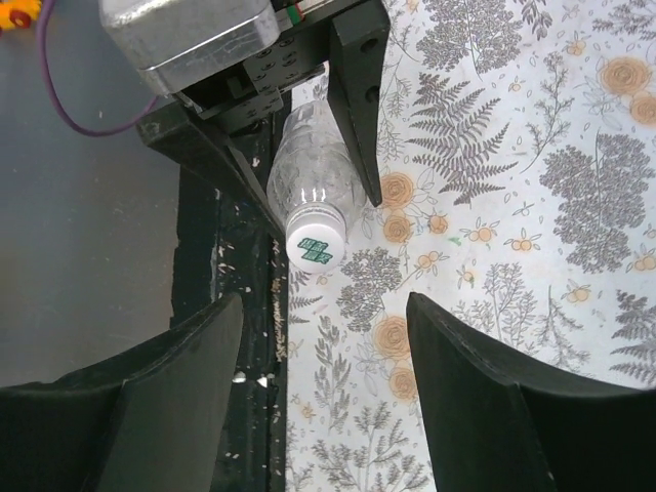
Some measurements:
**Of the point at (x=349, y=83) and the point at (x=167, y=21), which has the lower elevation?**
It's the point at (x=349, y=83).

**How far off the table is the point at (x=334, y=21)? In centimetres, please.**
It's 26.5 centimeters up.

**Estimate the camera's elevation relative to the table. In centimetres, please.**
The camera is at 38.9 centimeters.

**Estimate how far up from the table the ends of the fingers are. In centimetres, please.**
The tips are 24.6 centimeters up.

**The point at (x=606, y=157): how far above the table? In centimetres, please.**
It's 0.0 centimeters up.

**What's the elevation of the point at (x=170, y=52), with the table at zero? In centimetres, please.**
It's 31.4 centimeters up.

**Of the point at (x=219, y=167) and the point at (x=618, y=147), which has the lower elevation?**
The point at (x=618, y=147) is lower.

